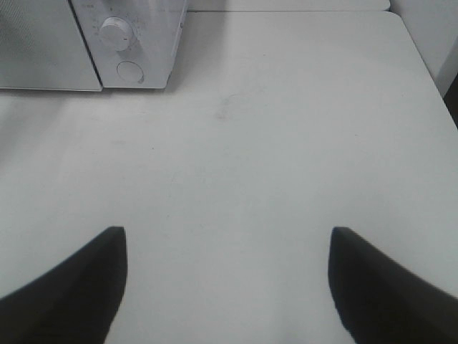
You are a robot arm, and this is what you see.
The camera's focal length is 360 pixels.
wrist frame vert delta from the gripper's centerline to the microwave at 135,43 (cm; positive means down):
-4.5
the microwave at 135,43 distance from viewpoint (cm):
46.1
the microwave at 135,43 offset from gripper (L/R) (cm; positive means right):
-11.2
